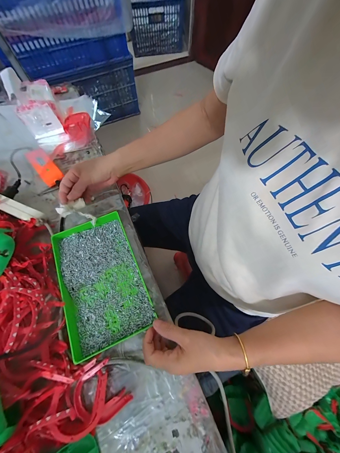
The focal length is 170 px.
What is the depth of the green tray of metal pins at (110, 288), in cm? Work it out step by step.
Opposite edges: (70, 228), (116, 345)
Actual size: about 25.1 cm
Size in the image = sqrt((116 - 70)^2 + (345 - 228)^2) = 126 px
Depth = focal length * actual size / size in the image = 170 * 25.1 / 126 = 33.9 cm
